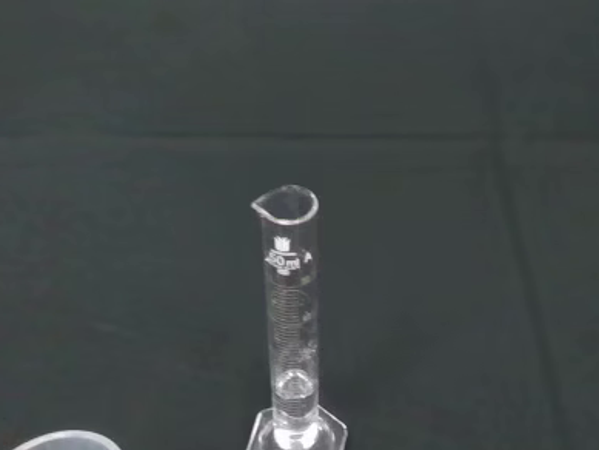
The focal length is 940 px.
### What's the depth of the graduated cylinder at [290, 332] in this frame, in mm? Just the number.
492

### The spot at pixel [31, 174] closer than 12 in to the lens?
No

